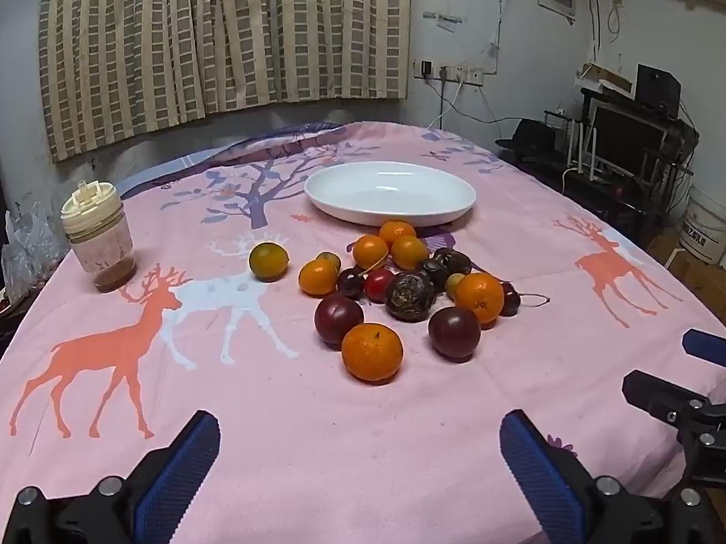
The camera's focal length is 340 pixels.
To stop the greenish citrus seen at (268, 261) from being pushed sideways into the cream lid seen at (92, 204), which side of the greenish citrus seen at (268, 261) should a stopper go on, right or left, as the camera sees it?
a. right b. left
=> b
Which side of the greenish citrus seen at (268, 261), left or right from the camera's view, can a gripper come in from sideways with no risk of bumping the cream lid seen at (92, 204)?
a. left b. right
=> b
